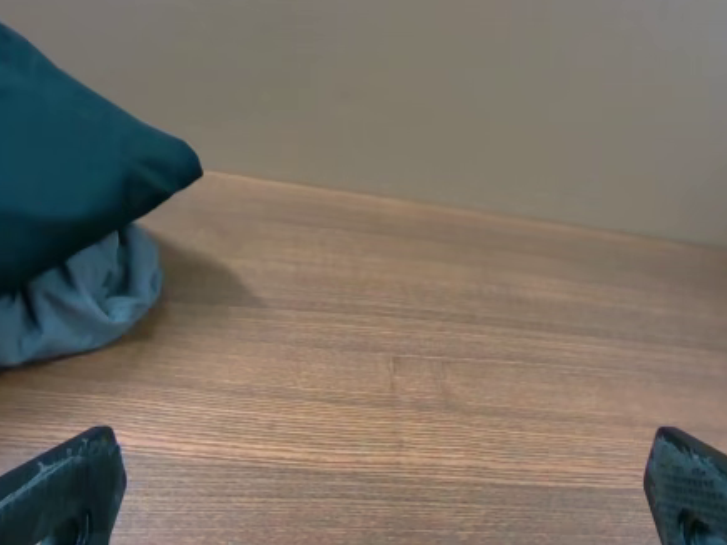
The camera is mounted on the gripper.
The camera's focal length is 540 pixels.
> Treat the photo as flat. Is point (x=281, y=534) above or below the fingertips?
below
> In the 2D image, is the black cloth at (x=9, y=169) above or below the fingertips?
above
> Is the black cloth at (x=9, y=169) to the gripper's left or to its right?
left
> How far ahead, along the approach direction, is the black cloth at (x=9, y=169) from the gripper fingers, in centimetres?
20.1
